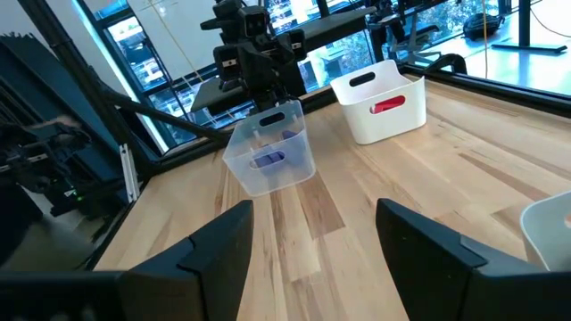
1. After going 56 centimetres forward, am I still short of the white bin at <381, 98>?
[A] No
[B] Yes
[A] No
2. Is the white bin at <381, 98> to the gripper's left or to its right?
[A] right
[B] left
[A] right
